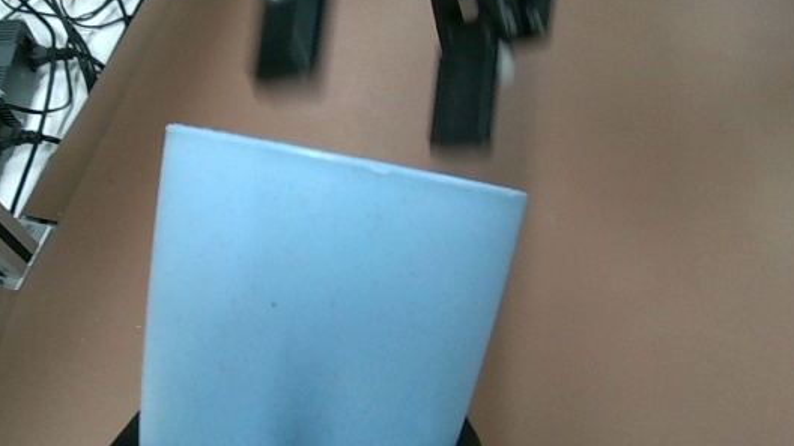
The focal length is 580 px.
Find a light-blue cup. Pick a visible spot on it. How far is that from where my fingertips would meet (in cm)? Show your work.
Where the fingertips would meet: at (301, 432), depth ≈ 16.4 cm
Light-blue cup: at (325, 284), depth ≈ 9.2 cm
Forward = object depth − fingertip depth = 9.2 − 16.4 = -7.2 cm
Right of the fingertips ≈ 0.8 cm
Down from the fingertips ≈ -5.1 cm
Straight-line distance = √(forward² + right² + down²) = √((-7.2)² + 0.8² + (-5.1)²) = 8.9 cm
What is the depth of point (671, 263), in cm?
53.0
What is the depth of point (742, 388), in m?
0.472
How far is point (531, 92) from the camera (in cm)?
63.8
